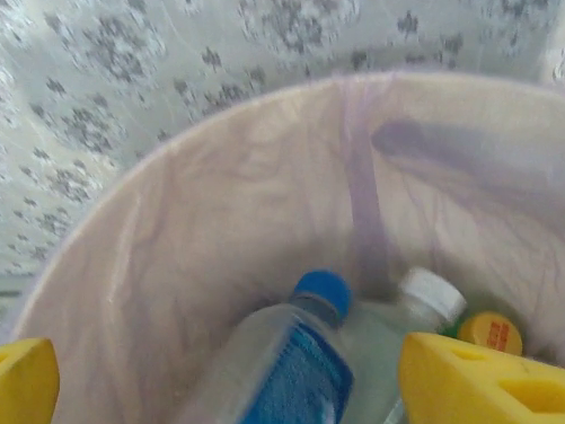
Counting the blue-capped bottle at column 296, row 372 and the yellow-orange cap at column 490, row 332, how many lie further right in the image than the yellow-orange cap at column 490, row 332: none or one?
(A) none (B) one
(A)
Which way should the gripper move sideways to back away from the yellow-orange cap at column 490, row 332, right or left, from the camera's view?
(A) left (B) right
(A)
If the blue-capped bottle at column 296, row 372 were slid straight toward the white-capped bottle at column 425, row 298, would it move right or left across the image?
(A) left (B) right
(B)
